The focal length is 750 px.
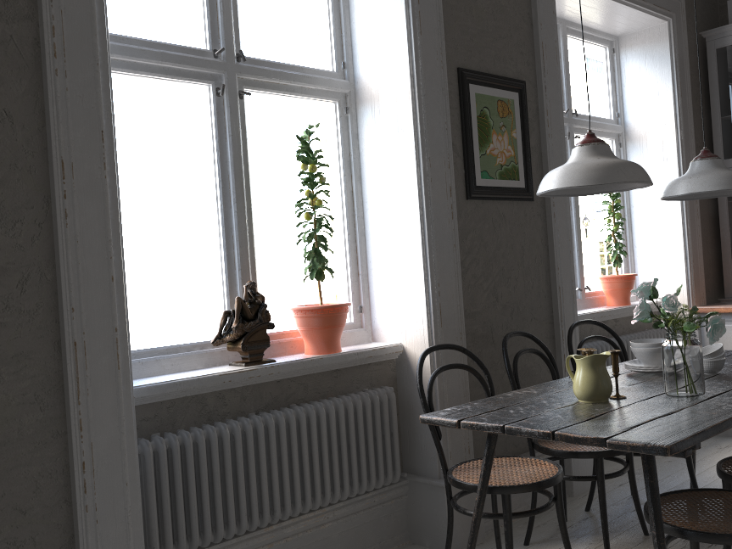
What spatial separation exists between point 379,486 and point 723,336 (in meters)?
2.78

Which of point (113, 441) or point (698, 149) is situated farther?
point (698, 149)

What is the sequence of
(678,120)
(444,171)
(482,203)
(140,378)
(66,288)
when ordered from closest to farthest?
(66,288)
(140,378)
(444,171)
(482,203)
(678,120)

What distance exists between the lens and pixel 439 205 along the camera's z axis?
10.9 feet

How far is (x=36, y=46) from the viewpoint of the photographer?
2233mm

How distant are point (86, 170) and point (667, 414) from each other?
1930mm

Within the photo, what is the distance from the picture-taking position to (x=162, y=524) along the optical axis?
2584 mm

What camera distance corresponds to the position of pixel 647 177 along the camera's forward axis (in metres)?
2.38

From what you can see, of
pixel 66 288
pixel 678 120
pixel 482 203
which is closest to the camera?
pixel 66 288

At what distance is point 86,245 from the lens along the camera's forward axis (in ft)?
7.46

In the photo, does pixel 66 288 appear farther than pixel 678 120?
No

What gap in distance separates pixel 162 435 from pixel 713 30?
4.57m

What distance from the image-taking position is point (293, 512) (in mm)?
2925

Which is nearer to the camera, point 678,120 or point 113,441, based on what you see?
point 113,441

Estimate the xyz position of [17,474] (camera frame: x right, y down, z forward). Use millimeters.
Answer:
(-979, 562, 2145)

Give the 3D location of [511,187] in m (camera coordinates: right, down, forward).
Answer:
(0.73, -0.43, 3.71)

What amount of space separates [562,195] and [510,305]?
109 cm

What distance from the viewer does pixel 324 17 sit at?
813cm

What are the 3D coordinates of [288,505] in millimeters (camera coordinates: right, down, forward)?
(-294, 880, 2879)

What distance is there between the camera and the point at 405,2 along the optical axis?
10.7 feet

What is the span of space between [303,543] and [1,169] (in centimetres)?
180

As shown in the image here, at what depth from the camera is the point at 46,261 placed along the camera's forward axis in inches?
87.5

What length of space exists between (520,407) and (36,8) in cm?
198
